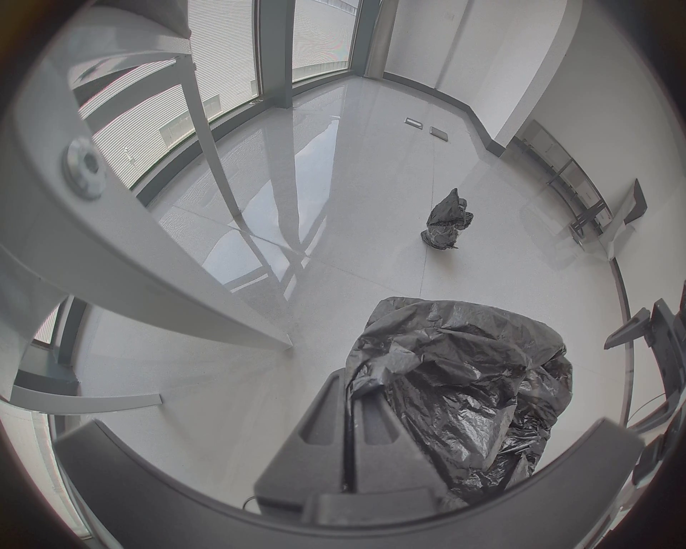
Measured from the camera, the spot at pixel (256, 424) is 272 mm away.
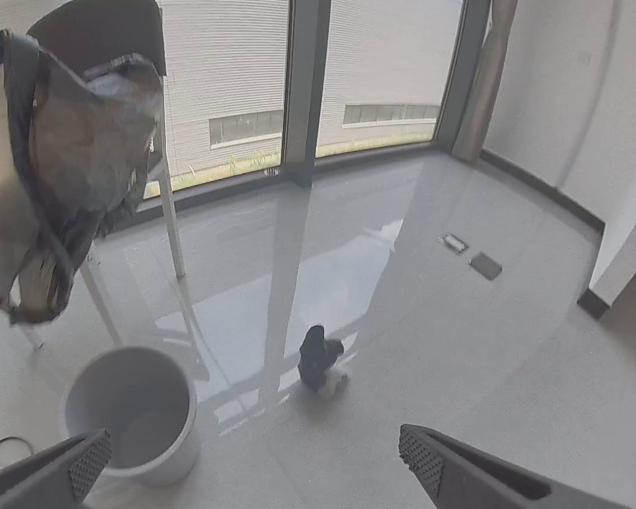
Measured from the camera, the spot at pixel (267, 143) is 1440 mm away.
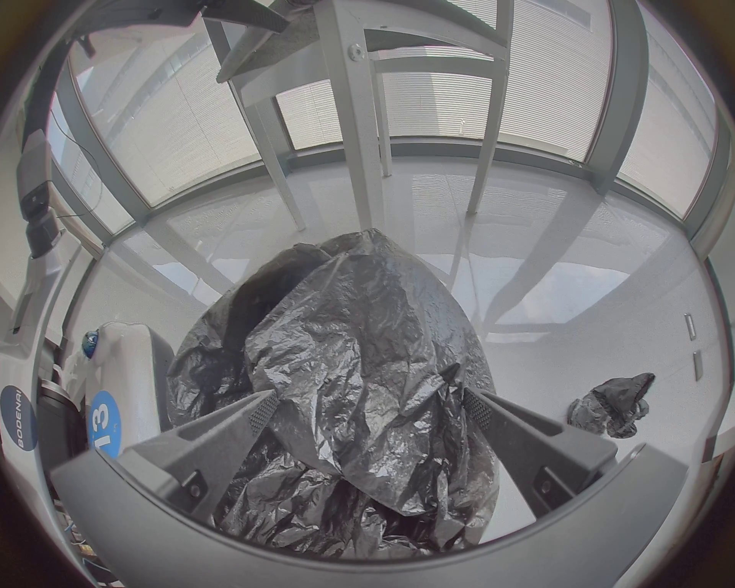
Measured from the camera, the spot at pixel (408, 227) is 498 mm away.
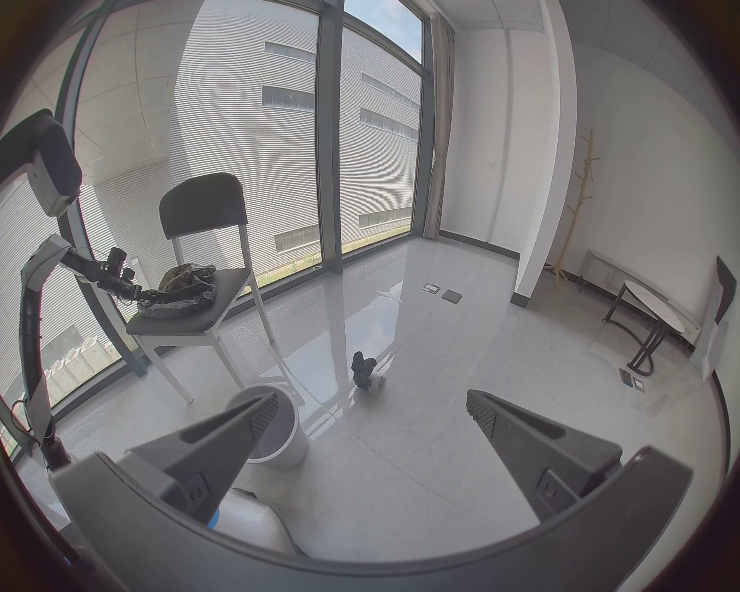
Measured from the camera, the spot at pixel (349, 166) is 1466 mm away.
